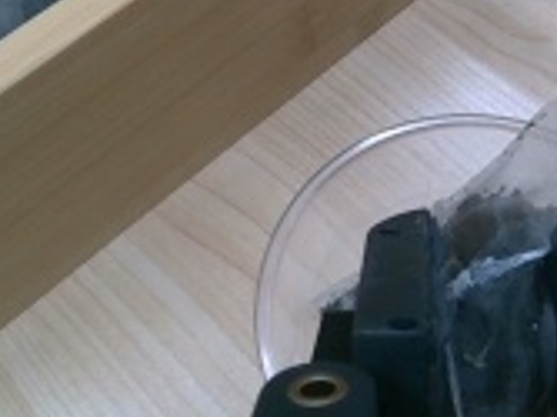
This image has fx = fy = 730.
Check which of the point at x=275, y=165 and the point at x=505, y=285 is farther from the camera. point at x=275, y=165
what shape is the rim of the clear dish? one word round
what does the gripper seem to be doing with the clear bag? picking up or placing it
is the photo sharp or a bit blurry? a bit blurry
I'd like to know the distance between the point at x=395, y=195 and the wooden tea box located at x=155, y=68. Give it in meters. 0.079
